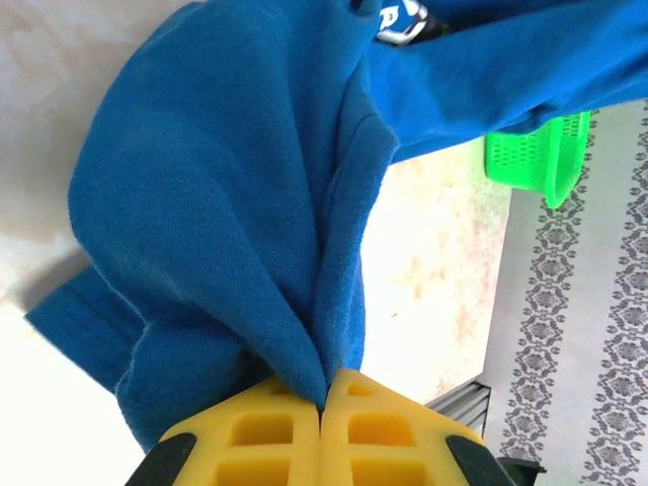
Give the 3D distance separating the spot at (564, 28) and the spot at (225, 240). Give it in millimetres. approx 251 millimetres
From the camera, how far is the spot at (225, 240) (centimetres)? Approximately 8.3 centimetres.
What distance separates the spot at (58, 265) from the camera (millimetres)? It's about 171 millimetres away.
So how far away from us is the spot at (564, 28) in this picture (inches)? 9.0 inches from the camera.
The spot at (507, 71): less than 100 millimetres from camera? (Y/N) N.
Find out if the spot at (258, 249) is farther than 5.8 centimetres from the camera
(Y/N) Y.
